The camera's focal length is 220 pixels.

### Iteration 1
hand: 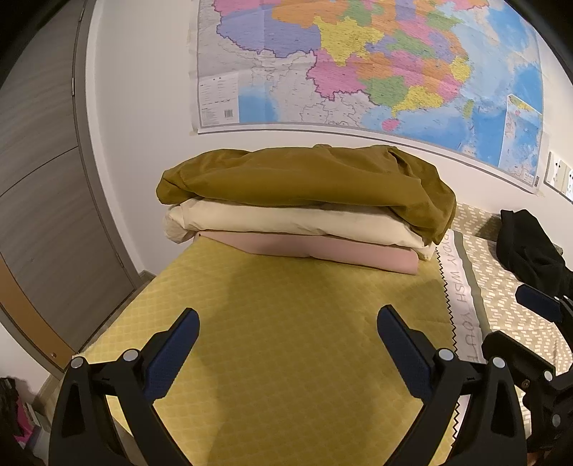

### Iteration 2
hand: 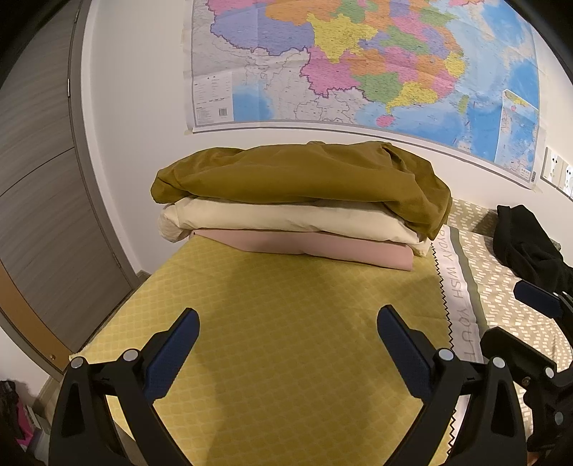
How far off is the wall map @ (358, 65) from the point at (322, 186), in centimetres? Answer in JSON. {"estimate_cm": 26.6}
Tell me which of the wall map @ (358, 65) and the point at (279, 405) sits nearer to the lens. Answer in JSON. {"estimate": "point at (279, 405)"}
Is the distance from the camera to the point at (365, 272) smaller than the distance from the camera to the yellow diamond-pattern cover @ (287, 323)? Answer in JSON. {"estimate": false}
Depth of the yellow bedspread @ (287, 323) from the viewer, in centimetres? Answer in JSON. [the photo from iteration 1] {"estimate_cm": 21.8}
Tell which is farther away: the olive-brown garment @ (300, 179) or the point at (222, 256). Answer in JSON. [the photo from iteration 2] {"estimate": "point at (222, 256)"}
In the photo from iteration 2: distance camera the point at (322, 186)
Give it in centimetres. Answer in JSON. {"estimate_cm": 23.6}
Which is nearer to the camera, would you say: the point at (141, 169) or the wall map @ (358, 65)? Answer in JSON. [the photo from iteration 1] {"estimate": "wall map @ (358, 65)"}
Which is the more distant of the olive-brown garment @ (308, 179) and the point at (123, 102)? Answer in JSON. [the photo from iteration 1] {"estimate": "point at (123, 102)"}
